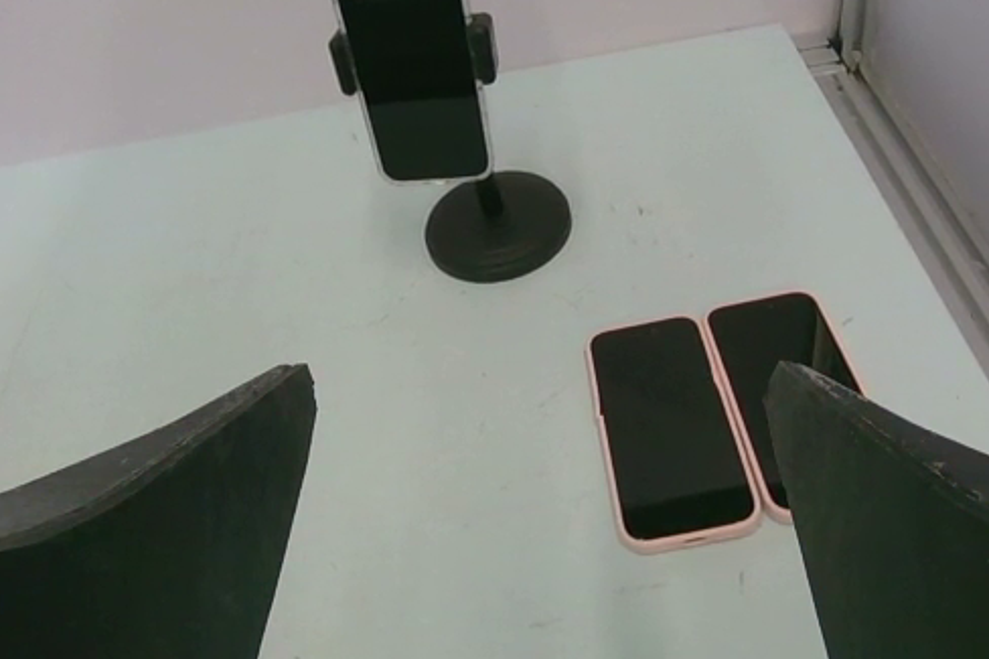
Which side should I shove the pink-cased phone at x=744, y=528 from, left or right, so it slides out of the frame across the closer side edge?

left

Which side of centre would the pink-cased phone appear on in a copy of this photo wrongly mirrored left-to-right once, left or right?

left

